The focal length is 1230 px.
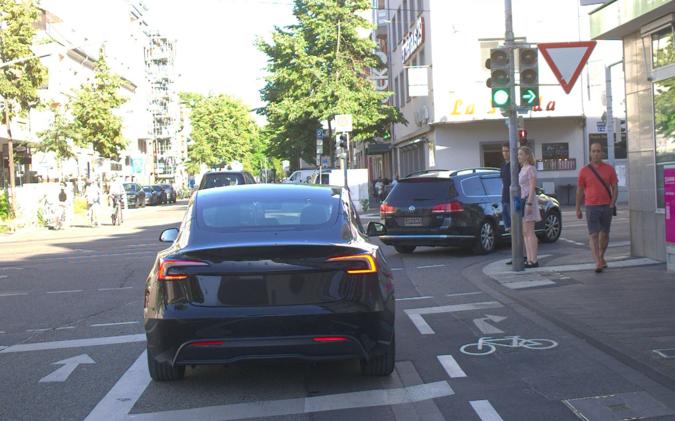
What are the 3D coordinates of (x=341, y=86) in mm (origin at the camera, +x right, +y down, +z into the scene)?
(162, -4970, 49623)

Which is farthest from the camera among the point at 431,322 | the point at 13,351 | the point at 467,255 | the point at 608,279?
the point at 467,255

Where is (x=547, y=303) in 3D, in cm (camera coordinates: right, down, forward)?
(223, 98, 1316)

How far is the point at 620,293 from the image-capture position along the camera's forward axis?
1384 cm

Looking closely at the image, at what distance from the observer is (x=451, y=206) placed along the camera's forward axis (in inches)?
792

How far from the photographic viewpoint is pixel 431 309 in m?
13.3

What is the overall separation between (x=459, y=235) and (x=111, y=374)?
1109 cm

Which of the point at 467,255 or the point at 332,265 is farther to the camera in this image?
the point at 467,255

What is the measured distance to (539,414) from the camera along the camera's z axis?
7.78 m

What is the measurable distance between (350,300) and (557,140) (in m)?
39.0

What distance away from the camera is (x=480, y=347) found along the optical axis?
1049 cm

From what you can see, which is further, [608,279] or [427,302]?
[608,279]

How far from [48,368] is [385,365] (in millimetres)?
3253

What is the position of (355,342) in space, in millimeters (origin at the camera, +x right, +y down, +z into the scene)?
(122, 881, 8295)

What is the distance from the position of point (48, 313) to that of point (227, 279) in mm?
6526

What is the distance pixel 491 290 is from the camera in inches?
599

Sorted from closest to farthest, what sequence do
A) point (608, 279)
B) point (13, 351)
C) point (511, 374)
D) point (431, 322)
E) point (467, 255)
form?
point (511, 374)
point (13, 351)
point (431, 322)
point (608, 279)
point (467, 255)

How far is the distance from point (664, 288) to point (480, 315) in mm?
2615

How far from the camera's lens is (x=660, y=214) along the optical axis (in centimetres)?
1764

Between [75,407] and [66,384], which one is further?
[66,384]

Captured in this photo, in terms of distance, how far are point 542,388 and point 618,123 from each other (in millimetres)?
35364

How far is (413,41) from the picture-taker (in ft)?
187

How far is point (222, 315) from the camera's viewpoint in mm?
8262
